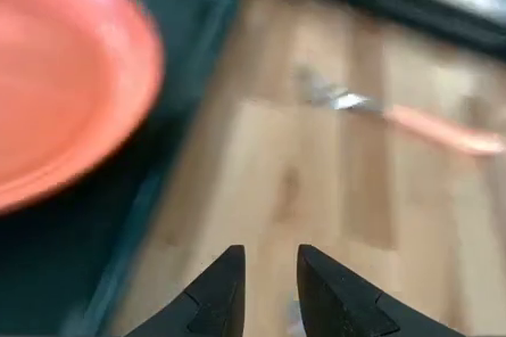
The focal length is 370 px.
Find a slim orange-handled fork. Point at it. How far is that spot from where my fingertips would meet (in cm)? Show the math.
Where the fingertips would meet: pixel (275, 264), depth ≈ 11.0 cm
Slim orange-handled fork: pixel (474, 142), depth ≈ 33.6 cm
Ahead = object depth − fingertip depth = 33.6 − 11.0 = 22.6 cm
Right of the fingertips ≈ 20.4 cm
Down from the fingertips ≈ -7.1 cm
Total distance = √(ahead² + right² + down²) = √(22.6² + 20.4² + (-7.1)²) = 31.3 cm
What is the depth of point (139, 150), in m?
0.244
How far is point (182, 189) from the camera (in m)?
0.238
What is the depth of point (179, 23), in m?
0.331
